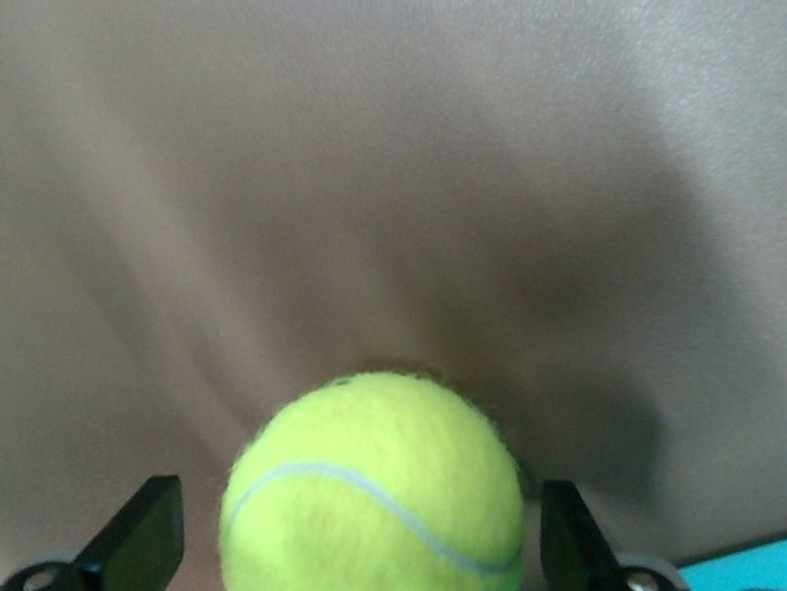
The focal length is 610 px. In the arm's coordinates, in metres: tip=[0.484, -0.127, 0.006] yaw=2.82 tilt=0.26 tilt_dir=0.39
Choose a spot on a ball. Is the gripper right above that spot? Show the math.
Ball: pixel (370, 522)
Spot straight below the gripper: (374, 478)
Offset right in the picture ≈ 0.011 m
Offset up in the picture ≈ 0.026 m (measured in the arm's xy plane; from this camera angle, the point appears below the landing spot)
Picture right, in the arm's axes = (cos(yaw), sin(yaw)) = (cos(2.82), sin(2.82)) = (-0.949, 0.316)
Picture up, in the arm's axes = (-sin(yaw), cos(yaw)) = (-0.316, -0.949)
Move = offset right × picture right + offset up × picture up = 0.011 × (-0.949, 0.316) + 0.026 × (-0.316, -0.949) = (-0.019, -0.021) m
Goal = tip + move = (0.484, -0.127) + (-0.019, -0.021) = (0.465, -0.148) m
Length of the move = √((-0.019)² + (-0.021)²) = 0.028 m
Lined up (within 0.02 m)? 0.028 ≥ 0.02, so no
